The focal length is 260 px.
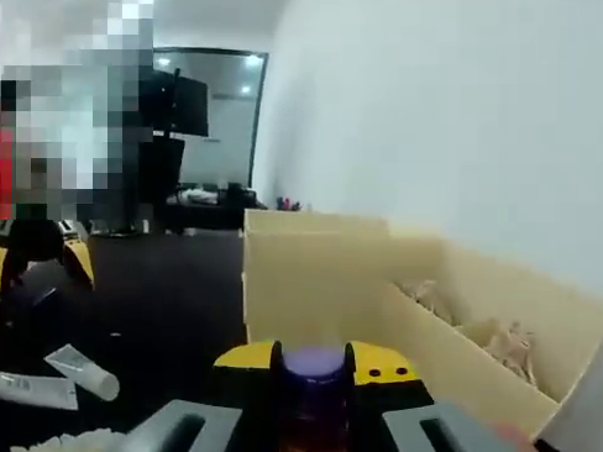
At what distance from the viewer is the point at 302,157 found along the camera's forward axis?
2.987ft

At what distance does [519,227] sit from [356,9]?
660 millimetres

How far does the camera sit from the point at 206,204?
140.7 centimetres

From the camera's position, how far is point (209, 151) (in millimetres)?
2486

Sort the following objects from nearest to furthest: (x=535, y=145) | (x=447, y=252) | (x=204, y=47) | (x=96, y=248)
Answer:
(x=535, y=145), (x=447, y=252), (x=96, y=248), (x=204, y=47)

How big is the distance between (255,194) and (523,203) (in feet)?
4.912

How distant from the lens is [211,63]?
2260mm

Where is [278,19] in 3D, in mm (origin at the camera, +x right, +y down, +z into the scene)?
(-240, -1866, 1816)

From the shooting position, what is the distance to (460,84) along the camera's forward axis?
0.240 meters

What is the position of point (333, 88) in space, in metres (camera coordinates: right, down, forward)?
(0.082, -0.378, 0.644)

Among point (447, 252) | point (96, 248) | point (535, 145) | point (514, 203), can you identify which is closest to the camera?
point (535, 145)

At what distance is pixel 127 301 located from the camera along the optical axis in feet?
1.049

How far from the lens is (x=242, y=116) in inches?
96.95

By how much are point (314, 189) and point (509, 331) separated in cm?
66.5

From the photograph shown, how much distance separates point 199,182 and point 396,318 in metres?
2.629

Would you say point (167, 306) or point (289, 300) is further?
point (167, 306)

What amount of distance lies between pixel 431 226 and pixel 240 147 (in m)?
2.492

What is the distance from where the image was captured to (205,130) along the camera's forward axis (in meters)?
1.361

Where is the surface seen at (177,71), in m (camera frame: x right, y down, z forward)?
(-0.629, -0.760, 1.025)

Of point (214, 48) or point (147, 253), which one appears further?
point (214, 48)

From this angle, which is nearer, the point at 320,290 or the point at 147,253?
the point at 320,290

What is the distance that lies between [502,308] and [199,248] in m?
0.633

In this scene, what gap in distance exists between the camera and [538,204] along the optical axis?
0.521 feet
